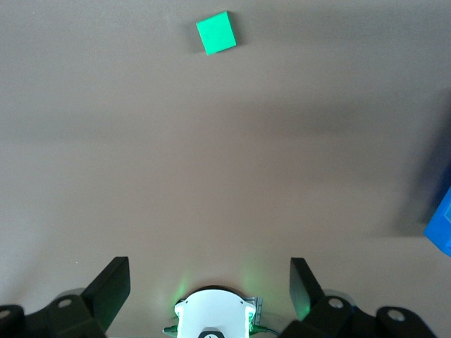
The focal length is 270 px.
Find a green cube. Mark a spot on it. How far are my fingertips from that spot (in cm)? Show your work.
Where the fingertips would meet: pixel (210, 275), depth ≈ 16.4 cm
Green cube: pixel (216, 33), depth ≈ 29.5 cm
Ahead = object depth − fingertip depth = 29.5 − 16.4 = 13.1 cm
Right of the fingertips ≈ -0.1 cm
Down from the fingertips ≈ -21.3 cm
Distance = √(ahead² + right² + down²) = √(13.1² + (-0.1)² + (-21.3)²) = 25.0 cm
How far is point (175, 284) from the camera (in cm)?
59.6
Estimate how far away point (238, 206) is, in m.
0.471
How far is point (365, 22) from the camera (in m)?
0.314
